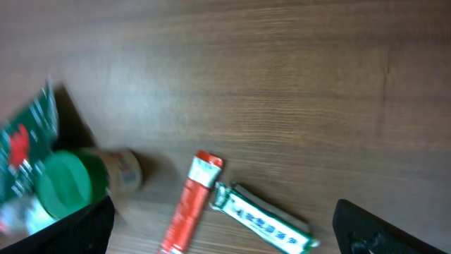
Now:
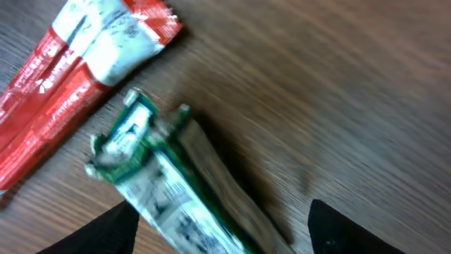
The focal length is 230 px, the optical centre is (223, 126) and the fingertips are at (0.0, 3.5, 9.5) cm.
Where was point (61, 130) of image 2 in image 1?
[199, 212]
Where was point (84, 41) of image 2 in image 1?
[198, 177]
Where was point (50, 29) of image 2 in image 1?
[188, 177]
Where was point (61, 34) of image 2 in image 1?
[191, 178]
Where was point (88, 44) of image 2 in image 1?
[200, 177]
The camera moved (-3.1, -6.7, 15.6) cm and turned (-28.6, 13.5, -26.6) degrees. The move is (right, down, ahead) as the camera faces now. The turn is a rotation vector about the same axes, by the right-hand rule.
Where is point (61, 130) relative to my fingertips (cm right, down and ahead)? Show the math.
In image 1: (199, 212)
Lens distortion: small
Without the rotation = (199, 212) rotated by (28.6, -13.5, 26.6) degrees = (134, 65)
Shift in x = 134 - 61 = 73 px
Pixels from centre = 134 - 223 = -89 px
Depth = (focal length · move right - pixels from centre · move ahead) / shift = (230 · (-3.1) - (-89) · 15.6) / 73 = (-713 - (-1388.4)) / 73 = 675.4 / 73 = 9.3 cm
Right of the camera = (x - centre x) · depth / focal length = (61 - 223) · 9.3 / 230 = -6.6 cm
Down from the camera = (y - centre y) · depth / focal length = (130 - 126) · 9.3 / 230 = 0.2 cm
From the fingertips = (right, down, depth) - fingertips = (-6.6, 0.2, 9.3) - (0.0, 3.5, 9.5) = (-6.6, -3.3, -0.2) cm
Between the fingers? no
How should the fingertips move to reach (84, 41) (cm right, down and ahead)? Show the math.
In image 1: (198, 177)
Lens distortion: small
Without the rotation = (198, 177) rotated by (28.6, -13.5, 26.6) degrees = (145, 31)
Shift in x = 145 - 84 = 61 px
Pixels from centre = 145 - 223 = -78 px
Depth = (focal length · move right - pixels from centre · move ahead) / shift = (230 · (-3.1) - (-78) · 15.6) / 61 = (-713 - (-1216.8)) / 61 = 503.8 / 61 = 8.3 cm
Right of the camera = (x - centre x) · depth / focal length = (84 - 223) · 8.3 / 230 = -5.0 cm
Down from the camera = (y - centre y) · depth / focal length = (41 - 126) · 8.3 / 230 = -3.1 cm
From the fingertips = (right, down, depth) - fingertips = (-5.0, -3.1, 8.3) - (0.0, 3.5, 9.5) = (-5.0, -6.6, -1.2) cm
Between the fingers? no
